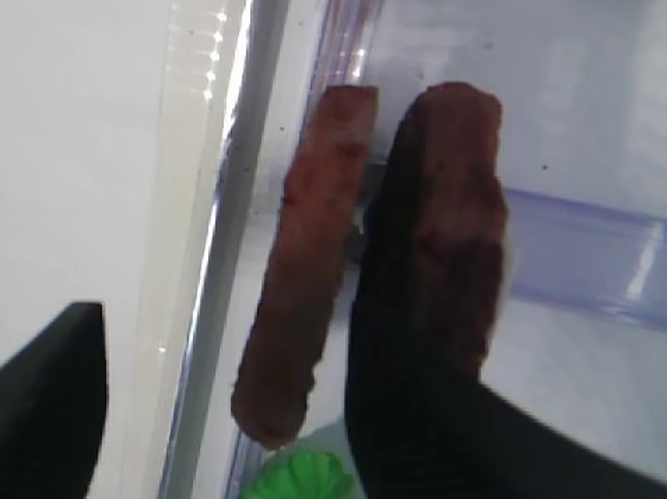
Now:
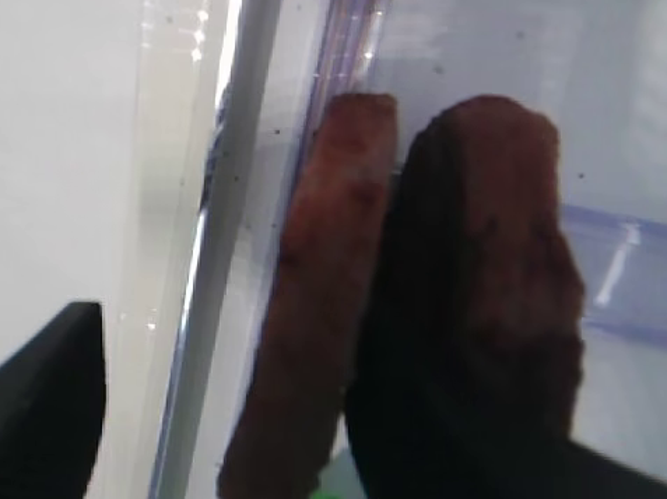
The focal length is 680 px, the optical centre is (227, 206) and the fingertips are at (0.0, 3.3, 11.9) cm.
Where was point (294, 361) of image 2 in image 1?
[294, 275]
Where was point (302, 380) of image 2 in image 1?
[300, 289]
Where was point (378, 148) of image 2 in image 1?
[361, 119]
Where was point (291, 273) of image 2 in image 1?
[292, 208]
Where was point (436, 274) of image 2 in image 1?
[408, 219]
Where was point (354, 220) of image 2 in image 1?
[340, 168]
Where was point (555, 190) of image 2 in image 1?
[495, 147]
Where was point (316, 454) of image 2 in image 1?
[311, 352]
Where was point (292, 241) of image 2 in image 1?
[292, 186]
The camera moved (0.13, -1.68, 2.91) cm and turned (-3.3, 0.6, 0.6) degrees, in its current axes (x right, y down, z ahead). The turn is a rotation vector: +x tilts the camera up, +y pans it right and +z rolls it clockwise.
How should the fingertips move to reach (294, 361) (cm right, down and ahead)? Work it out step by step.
Match in image 1: (294, 275)
Lens distortion: small
Corrected for the turn = (294, 275) rotated by (3.3, -0.6, -0.6) degrees = (287, 235)
Parallax in y = 235 - 361 = -126 px
Pixels from centre = 235 - 206 = 29 px
Depth = (focal length * move down - pixels from centre * move ahead) / parallax = (680 * (-1.68) - 29 * 2.91) / (-126) = (-1142.4 - 84.39) / (-126) = -1226.79 / (-126) = 9.7 cm
Right of the camera = (x - centre x) * depth / focal length = (294 - 227) * 9.7 / 680 = 1.0 cm
Down from the camera = (y - centre y) * depth / focal length = (361 - 206) * 9.7 / 680 = 2.2 cm
Offset = (right, down, depth) - fingertips = (1.0, 2.2, 9.7) - (0.0, 3.3, 11.9) = (1.0, -1.1, -2.2) cm
If I closed now, would that point be between the fingertips? no
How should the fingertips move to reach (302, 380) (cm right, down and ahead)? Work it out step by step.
Match in image 1: (300, 289)
Lens distortion: small
Corrected for the turn = (300, 289) rotated by (3.3, -0.6, -0.6) degrees = (293, 249)
Parallax in y = 249 - 380 = -131 px
Pixels from centre = 249 - 206 = 43 px
Depth = (focal length * move down - pixels from centre * move ahead) / parallax = (680 * (-1.68) - 43 * 2.91) / (-131) = (-1142.4 - 125.13) / (-131) = -1267.53 / (-131) = 9.7 cm
Right of the camera = (x - centre x) * depth / focal length = (302 - 227) * 9.7 / 680 = 1.1 cm
Down from the camera = (y - centre y) * depth / focal length = (380 - 206) * 9.7 / 680 = 2.5 cm
Offset = (right, down, depth) - fingertips = (1.1, 2.5, 9.7) - (0.0, 3.3, 11.9) = (1.1, -0.8, -2.2) cm
If I closed now, would that point be between the fingertips? maybe
